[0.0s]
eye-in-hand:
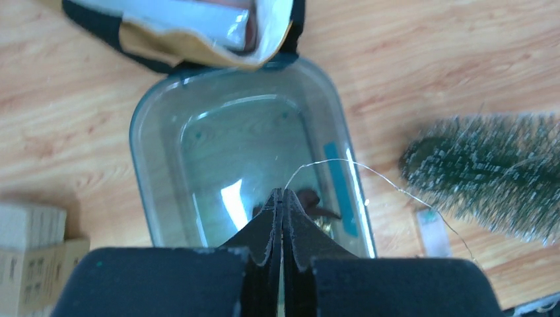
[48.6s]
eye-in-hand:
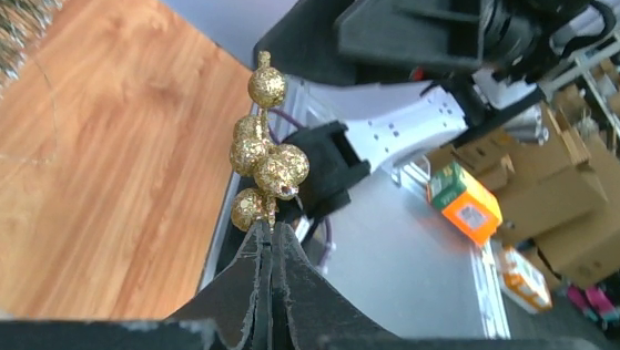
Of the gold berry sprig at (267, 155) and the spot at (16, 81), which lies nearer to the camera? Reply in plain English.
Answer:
Pretty sure it's the gold berry sprig at (267, 155).
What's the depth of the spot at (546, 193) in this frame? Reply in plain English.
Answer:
The camera is 293 centimetres from the spot at (546, 193).
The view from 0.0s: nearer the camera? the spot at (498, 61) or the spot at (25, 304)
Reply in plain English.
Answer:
The spot at (25, 304) is nearer.
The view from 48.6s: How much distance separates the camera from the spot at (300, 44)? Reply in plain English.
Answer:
The spot at (300, 44) sits about 26 centimetres away.
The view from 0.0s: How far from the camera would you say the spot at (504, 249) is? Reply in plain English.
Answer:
About 44 centimetres from the camera.
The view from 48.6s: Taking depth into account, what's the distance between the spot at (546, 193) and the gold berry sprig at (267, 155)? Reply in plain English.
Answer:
Somewhere around 312 centimetres.
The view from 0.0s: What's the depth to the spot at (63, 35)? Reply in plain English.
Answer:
40 centimetres, roughly.
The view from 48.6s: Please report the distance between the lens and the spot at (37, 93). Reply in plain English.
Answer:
Around 44 centimetres.
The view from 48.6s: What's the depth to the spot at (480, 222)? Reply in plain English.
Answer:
90 centimetres or so.
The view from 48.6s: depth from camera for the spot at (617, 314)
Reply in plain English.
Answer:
Estimated at 389 centimetres.
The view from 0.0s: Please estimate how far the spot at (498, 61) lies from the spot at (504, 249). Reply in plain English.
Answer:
Straight line: 29 centimetres.
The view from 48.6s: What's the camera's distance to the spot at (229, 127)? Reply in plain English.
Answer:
Somewhere near 61 centimetres.
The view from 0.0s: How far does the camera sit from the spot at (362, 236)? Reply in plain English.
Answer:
It's 34 centimetres away.
